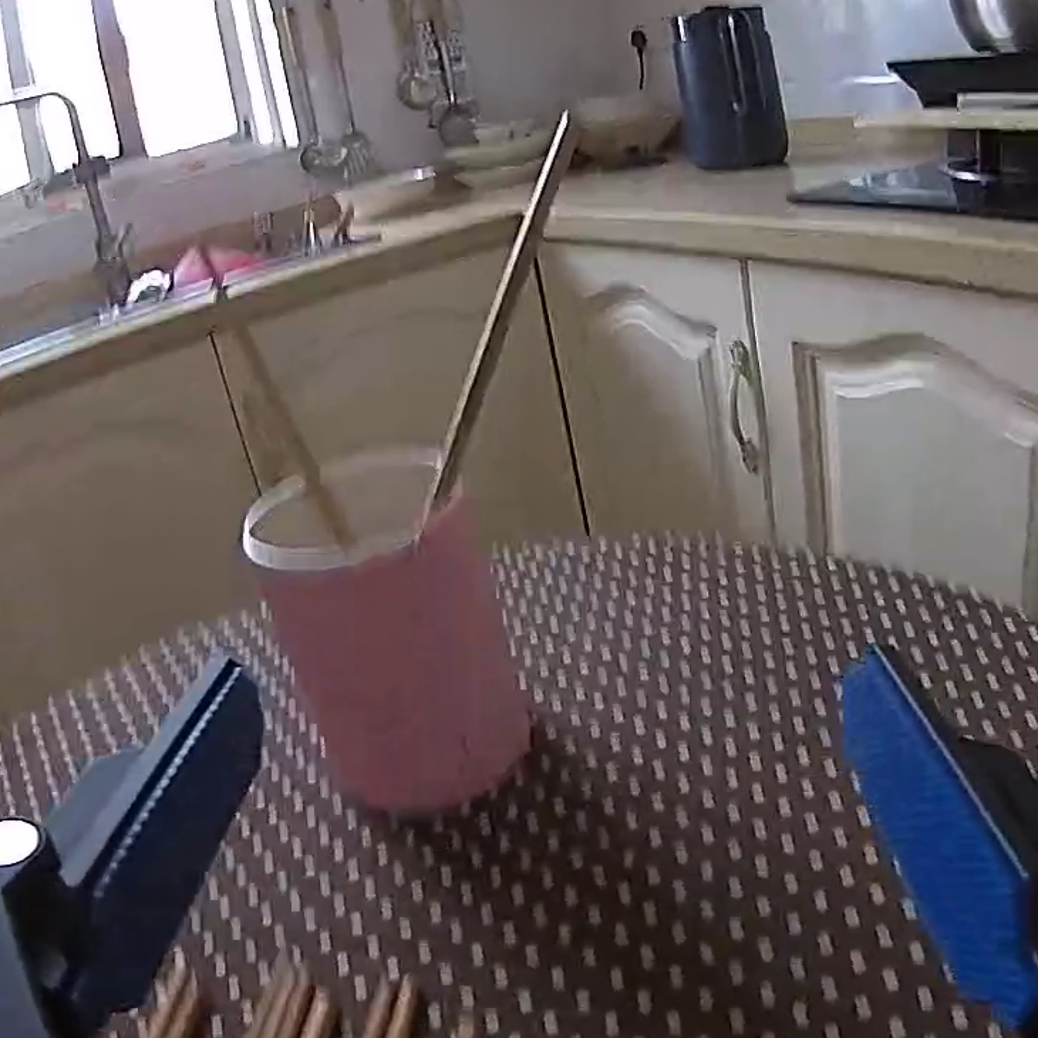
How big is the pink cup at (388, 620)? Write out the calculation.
Physical size: about 13.8 cm
Opposite edges: (334, 464), (454, 806)
Size in pixels = sqrt((454 - 334)^2 + (806 - 464)^2) = 362 px
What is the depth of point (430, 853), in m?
0.28
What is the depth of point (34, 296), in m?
1.31
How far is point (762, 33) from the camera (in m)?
1.10
